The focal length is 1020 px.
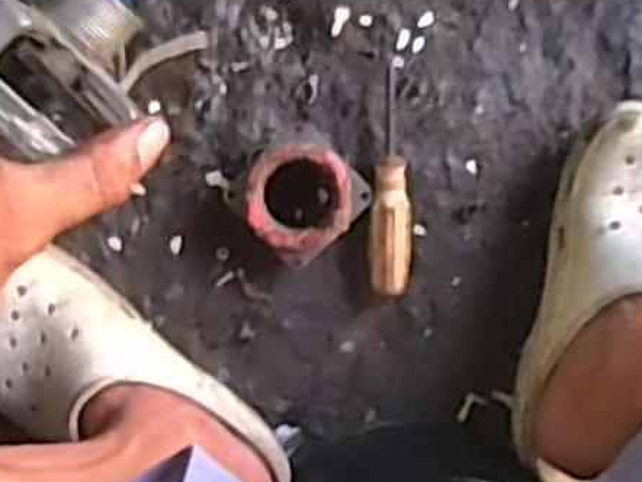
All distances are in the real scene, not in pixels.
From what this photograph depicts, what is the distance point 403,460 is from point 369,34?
0.986 feet

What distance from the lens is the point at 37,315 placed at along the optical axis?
2.221ft

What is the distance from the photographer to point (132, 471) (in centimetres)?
59.3

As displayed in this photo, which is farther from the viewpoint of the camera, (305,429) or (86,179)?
(305,429)

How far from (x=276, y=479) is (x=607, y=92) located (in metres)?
0.349

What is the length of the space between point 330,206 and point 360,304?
0.254 feet

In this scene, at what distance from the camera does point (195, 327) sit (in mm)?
729

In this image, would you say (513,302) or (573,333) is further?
(513,302)

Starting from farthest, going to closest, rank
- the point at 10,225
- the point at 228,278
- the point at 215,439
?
the point at 228,278
the point at 215,439
the point at 10,225

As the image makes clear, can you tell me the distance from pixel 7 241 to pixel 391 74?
16.87 inches

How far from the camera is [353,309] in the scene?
72.7 centimetres

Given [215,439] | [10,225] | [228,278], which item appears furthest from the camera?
[228,278]

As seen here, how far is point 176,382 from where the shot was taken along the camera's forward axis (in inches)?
25.77

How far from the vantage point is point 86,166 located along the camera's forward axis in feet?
1.071

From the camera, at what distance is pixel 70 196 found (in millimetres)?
324

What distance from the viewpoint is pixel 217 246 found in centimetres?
71.8

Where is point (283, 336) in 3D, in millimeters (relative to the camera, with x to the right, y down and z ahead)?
(-26, 67, 725)

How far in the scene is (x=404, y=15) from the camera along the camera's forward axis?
0.701m

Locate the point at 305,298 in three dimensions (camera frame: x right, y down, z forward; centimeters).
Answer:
(-1.1, 4.0, 72.4)

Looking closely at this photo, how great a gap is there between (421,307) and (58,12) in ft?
1.430

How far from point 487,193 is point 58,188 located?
0.444 meters

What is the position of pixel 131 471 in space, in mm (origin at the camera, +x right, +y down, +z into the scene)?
(-109, 132, 592)
